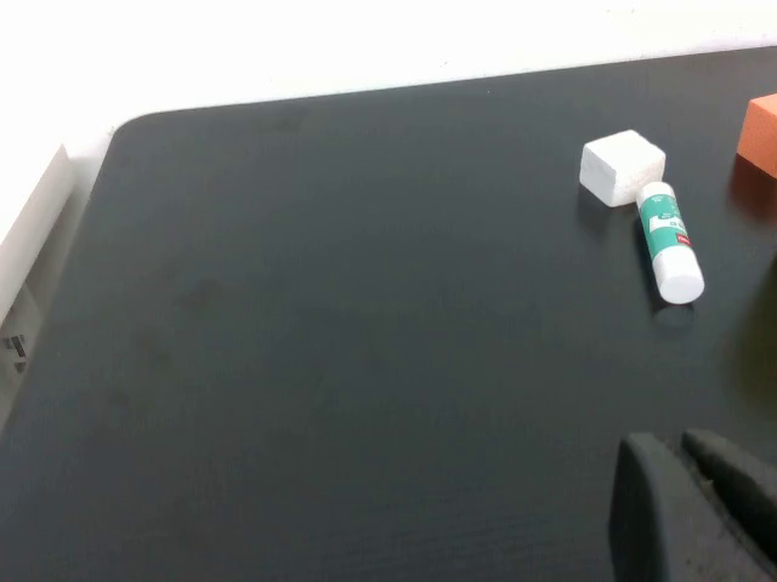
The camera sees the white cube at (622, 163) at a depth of 43.2 cm.
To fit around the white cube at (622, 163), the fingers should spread 4.3 cm.
